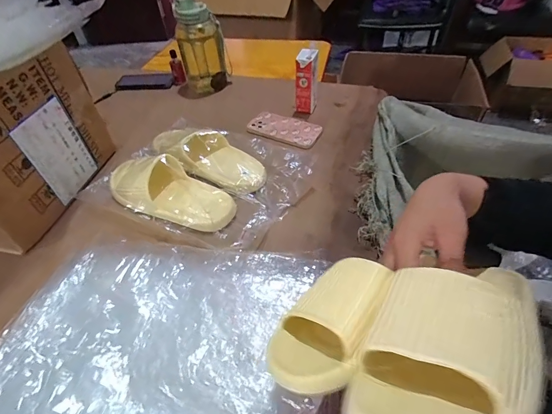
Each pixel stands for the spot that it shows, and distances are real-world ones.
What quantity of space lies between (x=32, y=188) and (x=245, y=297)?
384 millimetres

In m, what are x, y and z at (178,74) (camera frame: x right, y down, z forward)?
(-0.255, -0.347, 0.835)

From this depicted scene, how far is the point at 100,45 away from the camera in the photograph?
2.339 m

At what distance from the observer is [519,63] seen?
1518 millimetres

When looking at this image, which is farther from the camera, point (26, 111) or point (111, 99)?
point (111, 99)

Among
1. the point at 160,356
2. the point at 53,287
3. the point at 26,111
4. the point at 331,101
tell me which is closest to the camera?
the point at 160,356

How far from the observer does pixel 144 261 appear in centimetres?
45.6

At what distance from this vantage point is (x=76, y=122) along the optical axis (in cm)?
57.1

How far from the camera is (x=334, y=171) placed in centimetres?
62.7

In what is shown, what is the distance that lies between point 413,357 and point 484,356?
1.60 inches

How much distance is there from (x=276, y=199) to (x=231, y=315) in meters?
0.214

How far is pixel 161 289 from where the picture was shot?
43.8 cm

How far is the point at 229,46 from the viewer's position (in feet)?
3.391

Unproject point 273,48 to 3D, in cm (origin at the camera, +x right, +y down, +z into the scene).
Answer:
(-0.9, -50.4, 101.8)

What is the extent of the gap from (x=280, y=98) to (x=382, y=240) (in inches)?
18.79

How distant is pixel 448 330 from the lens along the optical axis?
0.210 m

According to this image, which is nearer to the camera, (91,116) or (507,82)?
(91,116)

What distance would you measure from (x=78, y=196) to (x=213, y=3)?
1498 mm

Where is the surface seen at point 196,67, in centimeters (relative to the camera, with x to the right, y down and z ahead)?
(-19.8, -34.9, 79.8)

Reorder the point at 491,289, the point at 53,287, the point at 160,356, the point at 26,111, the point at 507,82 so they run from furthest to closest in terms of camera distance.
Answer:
the point at 507,82, the point at 26,111, the point at 53,287, the point at 160,356, the point at 491,289

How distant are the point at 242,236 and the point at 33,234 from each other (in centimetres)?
35.1

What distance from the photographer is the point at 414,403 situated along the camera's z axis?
0.663 feet
